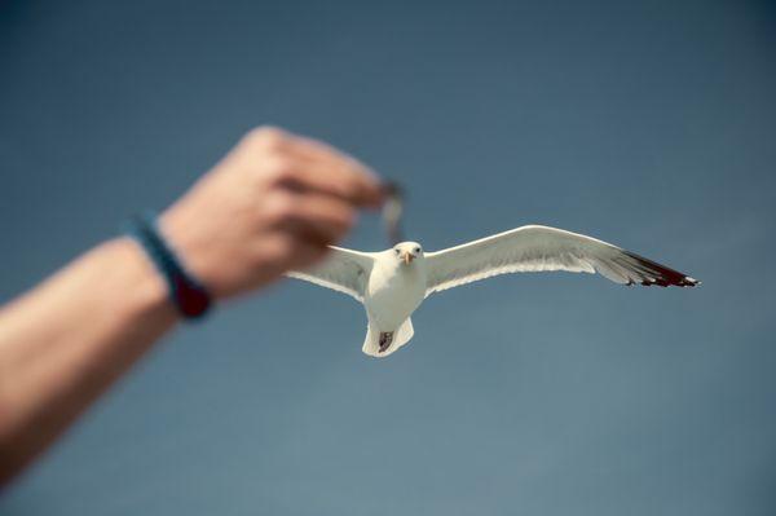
(1) the bracelet located at x=171, y=269 vs the seagull, which is further away
Solution: The seagull, it's more distant.
(2) Longest visible extent of the bracelet located at x=171, y=269? Answer in metres.
Solution: Maybe 0.07 m.
(3) If you measured straight from the bracelet located at x=171, y=269 to the seagull located at x=470, y=264 with a ruler, what would you get? Answer in metres.
Solution: 1.50 m
